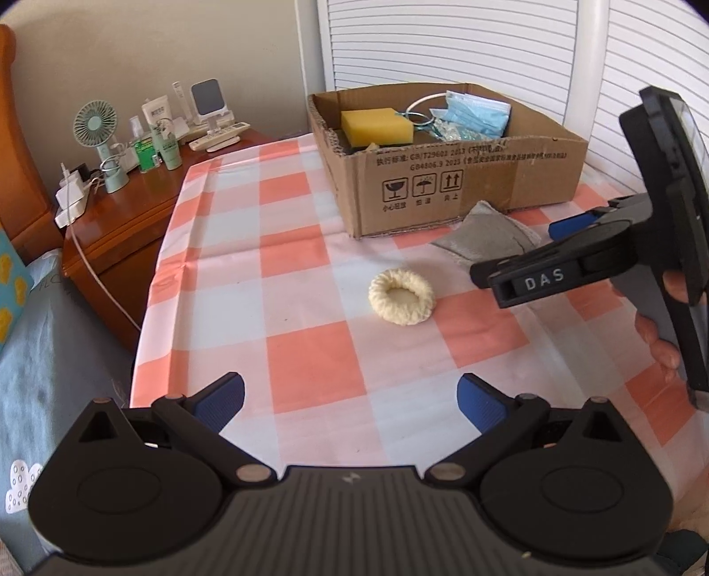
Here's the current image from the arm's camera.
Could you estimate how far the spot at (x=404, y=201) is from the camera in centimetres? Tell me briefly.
Close to 24.7 centimetres.
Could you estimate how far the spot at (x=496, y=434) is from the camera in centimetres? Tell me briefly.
Close to 7.0 centimetres.
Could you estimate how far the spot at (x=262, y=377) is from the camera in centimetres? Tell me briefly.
Close to 19.2 centimetres.
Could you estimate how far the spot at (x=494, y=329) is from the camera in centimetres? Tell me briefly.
Close to 20.1 centimetres.
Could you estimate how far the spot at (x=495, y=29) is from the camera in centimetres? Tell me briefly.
Close to 40.5 centimetres.
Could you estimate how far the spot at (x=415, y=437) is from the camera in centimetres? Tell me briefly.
Close to 16.1 centimetres.
